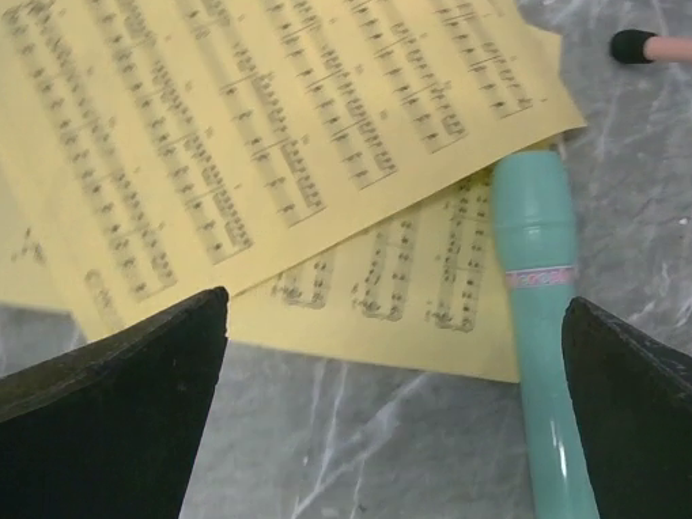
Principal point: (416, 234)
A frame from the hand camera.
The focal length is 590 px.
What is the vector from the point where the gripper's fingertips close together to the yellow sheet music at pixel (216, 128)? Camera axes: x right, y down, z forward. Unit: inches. -3.9, -2.9, 6.2
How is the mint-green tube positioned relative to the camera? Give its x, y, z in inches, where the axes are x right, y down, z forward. 2.3, -0.5, 11.7
